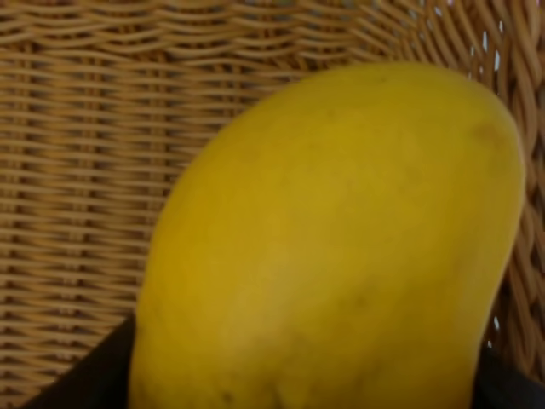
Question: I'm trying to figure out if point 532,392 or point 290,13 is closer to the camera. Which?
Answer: Point 532,392.

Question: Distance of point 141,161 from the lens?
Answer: Roughly 7.0 inches.

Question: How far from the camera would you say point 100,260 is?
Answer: Roughly 7.0 inches.

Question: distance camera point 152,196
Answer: Roughly 7.0 inches.

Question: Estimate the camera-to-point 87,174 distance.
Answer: Roughly 7.0 inches.

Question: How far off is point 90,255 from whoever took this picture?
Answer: Roughly 7.0 inches.

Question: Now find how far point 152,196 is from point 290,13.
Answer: Roughly 3.0 inches.

